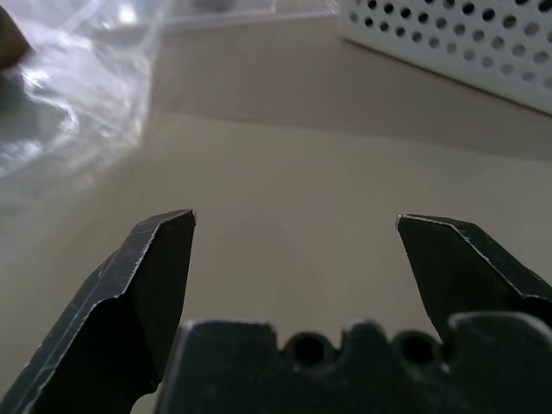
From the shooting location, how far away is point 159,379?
6.8 cm

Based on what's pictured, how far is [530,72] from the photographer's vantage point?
0.200 metres

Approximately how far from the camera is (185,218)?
9.5cm

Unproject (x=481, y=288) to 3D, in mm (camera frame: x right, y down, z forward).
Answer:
(42, 16, 67)

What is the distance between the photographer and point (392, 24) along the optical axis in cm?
22.5

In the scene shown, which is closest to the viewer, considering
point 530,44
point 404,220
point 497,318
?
point 497,318

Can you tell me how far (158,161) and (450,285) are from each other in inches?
6.47

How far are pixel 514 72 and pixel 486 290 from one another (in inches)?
7.87

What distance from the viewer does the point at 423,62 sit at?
231 millimetres

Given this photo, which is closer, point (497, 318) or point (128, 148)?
point (497, 318)

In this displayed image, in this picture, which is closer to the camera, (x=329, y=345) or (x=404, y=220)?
(x=329, y=345)

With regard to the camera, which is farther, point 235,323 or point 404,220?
point 404,220

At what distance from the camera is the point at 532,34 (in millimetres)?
188

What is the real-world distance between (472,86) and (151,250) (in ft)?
0.784

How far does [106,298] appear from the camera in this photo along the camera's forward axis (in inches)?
2.25

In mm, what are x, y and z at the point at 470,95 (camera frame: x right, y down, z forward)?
(127, -72, 217)

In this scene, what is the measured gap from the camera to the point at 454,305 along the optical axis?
7.6cm

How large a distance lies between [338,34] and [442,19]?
0.255 feet

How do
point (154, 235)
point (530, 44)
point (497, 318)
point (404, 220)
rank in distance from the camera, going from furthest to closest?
1. point (530, 44)
2. point (404, 220)
3. point (154, 235)
4. point (497, 318)

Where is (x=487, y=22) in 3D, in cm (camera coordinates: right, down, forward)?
(12.5, -10.8, 19.6)

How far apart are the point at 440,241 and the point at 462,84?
0.631 ft

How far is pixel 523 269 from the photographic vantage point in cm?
6.4

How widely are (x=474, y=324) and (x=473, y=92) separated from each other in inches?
8.45
